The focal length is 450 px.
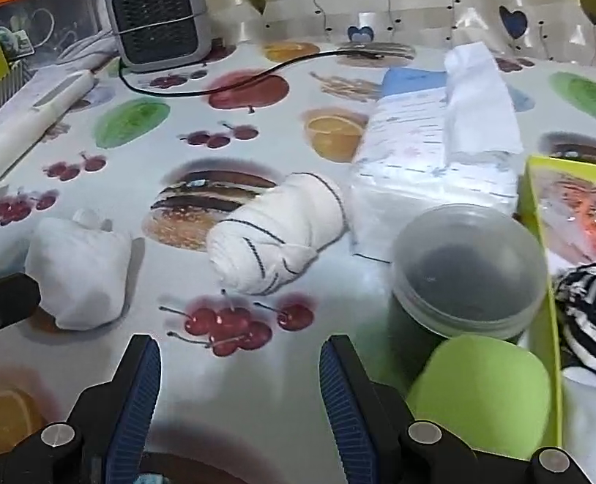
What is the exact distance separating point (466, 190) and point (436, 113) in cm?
5.9

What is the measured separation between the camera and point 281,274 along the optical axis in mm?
235

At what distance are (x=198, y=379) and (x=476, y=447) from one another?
0.461 ft

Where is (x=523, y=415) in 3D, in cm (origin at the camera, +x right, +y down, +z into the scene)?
(7.5, 5.6, 12.7)

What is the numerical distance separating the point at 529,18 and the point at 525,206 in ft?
1.442

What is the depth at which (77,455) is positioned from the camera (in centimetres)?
6.8

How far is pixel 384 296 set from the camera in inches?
9.54

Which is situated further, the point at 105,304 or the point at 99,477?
the point at 105,304

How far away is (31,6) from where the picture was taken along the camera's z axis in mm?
576

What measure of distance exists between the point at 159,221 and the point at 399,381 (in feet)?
0.634

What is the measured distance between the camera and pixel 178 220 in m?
0.303

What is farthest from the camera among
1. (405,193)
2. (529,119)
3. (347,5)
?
(347,5)

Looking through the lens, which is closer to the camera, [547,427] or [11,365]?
[547,427]

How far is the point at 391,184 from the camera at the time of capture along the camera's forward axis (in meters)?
0.219

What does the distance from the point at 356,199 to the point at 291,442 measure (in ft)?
0.404

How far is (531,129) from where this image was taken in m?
0.350

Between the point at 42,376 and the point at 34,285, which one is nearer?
the point at 34,285

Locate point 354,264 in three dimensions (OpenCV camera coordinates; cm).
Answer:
(3.3, 1.3, 26.1)

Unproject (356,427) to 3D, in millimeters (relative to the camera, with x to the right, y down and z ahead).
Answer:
(13, 38, 87)

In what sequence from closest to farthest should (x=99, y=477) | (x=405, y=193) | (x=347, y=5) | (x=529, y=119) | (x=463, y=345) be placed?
(x=99, y=477) → (x=463, y=345) → (x=405, y=193) → (x=529, y=119) → (x=347, y=5)

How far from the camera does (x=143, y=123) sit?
41.5 cm

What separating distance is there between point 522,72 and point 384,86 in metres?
0.244

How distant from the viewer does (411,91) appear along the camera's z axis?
0.268 metres
